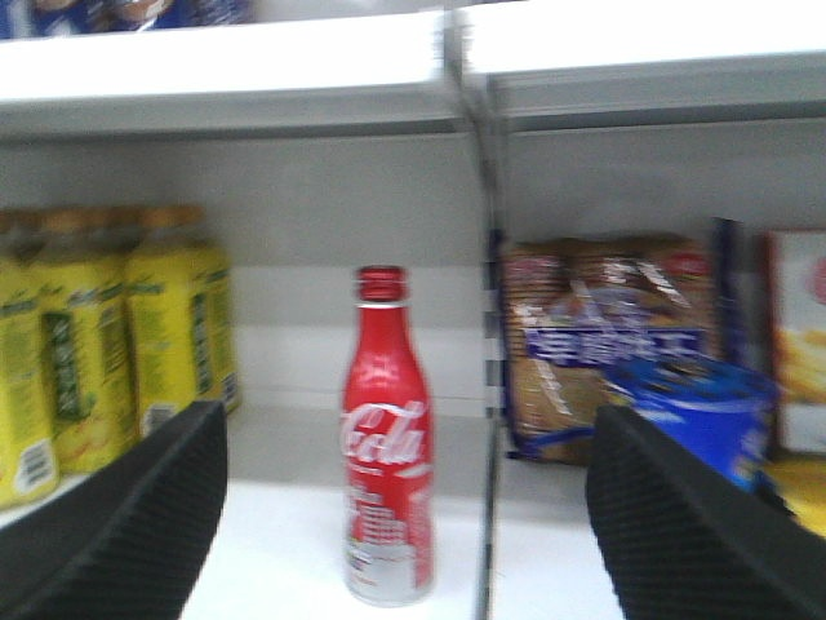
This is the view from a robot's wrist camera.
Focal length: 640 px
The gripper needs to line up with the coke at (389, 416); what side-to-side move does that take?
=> From here, 10 millimetres left.
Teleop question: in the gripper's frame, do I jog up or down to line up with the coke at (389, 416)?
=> The gripper should go down.
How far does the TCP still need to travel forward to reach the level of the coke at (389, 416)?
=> 199 millimetres or so.
